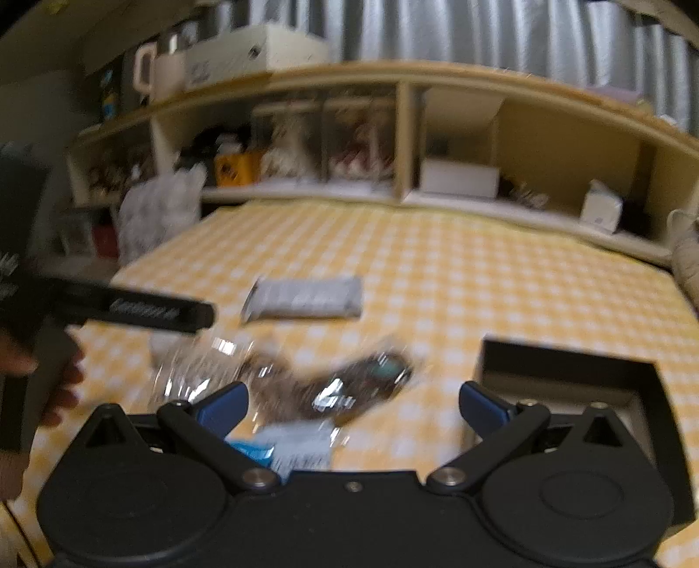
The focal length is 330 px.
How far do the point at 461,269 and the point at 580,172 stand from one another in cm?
56.0

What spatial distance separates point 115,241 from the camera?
1.00 metres

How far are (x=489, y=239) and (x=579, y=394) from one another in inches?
13.65

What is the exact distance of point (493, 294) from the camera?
1.388ft

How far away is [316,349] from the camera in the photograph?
352mm

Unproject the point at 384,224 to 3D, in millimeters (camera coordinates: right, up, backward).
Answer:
(50, 144, -587)

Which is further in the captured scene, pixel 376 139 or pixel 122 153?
pixel 122 153

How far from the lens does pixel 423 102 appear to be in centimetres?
60.2

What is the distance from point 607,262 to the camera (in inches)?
18.98

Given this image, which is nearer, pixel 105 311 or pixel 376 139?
pixel 105 311

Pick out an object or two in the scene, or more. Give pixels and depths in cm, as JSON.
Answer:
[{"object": "blue-and-white wrapper", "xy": [288, 448], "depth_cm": 24.1}]

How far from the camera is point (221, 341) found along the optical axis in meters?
0.35

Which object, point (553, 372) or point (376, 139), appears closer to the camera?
point (553, 372)

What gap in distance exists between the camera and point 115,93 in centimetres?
84.7

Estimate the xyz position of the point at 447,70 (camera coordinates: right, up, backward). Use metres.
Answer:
(0.161, 0.415, -0.453)

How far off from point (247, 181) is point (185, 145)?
282 millimetres

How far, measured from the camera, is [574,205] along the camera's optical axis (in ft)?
2.23

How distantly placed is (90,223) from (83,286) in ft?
4.79
